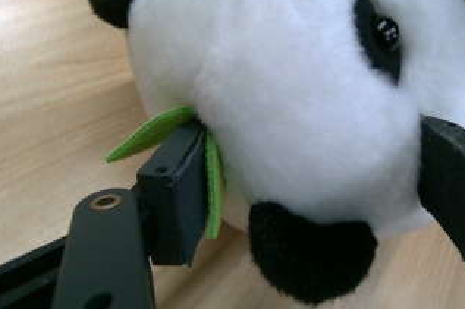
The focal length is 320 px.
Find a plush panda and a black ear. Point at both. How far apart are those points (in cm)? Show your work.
Plush panda: at (313, 49), depth: about 9.2 cm
Black ear: at (313, 258), depth: about 9.3 cm
Gap in the image plane: about 6.1 cm
Depth gap = 9.3 - 9.2 = 0.1 cm
Straight-line distance = sqrt(gap in the image plane^2 + depth gap^2) = sqrt(6.1^2 + 0.1^2) = 6.1 cm
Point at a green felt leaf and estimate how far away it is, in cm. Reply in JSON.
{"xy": [157, 129], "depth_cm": 9.7}
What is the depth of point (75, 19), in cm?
16.5
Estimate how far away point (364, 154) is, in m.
0.10
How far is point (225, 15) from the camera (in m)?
0.10
